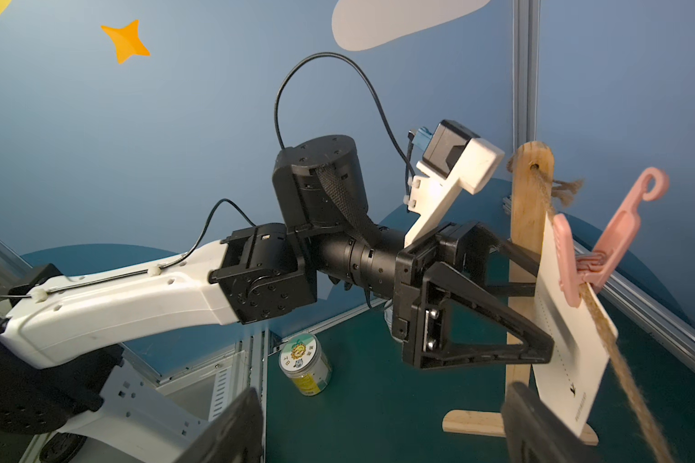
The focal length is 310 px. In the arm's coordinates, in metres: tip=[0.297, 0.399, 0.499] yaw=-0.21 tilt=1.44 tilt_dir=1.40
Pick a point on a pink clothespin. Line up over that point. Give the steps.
Pink clothespin: at (585, 268)
Going straight down, the gripper lands: below the picture
Offset right in the picture ≈ 0.101 m
Offset up in the picture ≈ 0.069 m
Picture right, in the arm's axes = (cos(yaw), sin(yaw)) = (cos(-0.21), sin(-0.21)) = (0.978, -0.208)
Picture up, in the arm's axes = (-sin(yaw), cos(yaw)) = (0.208, 0.978)
Move = offset right * picture right + offset up * picture up = 0.101 * (0.978, -0.208) + 0.069 * (0.208, 0.978) = (0.113, 0.046) m
New position = tip + move = (0.297, 0.399) + (0.113, 0.046) = (0.410, 0.445) m
Length of the move = sqrt(0.113^2 + 0.046^2) = 0.122 m
Lined up before the move (within 0.02 m)? 0.122 >= 0.02, so no
